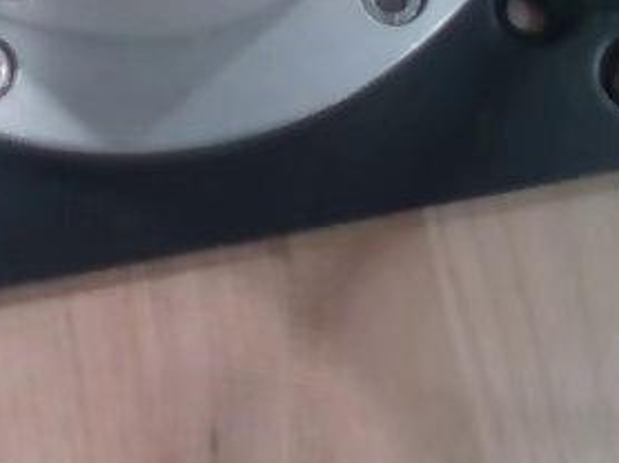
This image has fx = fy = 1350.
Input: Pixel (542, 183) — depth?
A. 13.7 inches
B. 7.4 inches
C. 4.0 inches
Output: B. 7.4 inches
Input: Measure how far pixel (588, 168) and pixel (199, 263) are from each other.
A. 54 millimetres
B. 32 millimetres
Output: A. 54 millimetres
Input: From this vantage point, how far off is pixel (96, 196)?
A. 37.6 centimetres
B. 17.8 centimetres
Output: B. 17.8 centimetres
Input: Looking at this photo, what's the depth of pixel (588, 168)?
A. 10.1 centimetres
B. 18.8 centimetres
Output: B. 18.8 centimetres
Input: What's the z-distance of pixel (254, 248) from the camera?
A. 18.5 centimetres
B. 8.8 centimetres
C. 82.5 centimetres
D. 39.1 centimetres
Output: A. 18.5 centimetres
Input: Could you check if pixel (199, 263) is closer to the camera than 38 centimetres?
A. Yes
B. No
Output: A. Yes
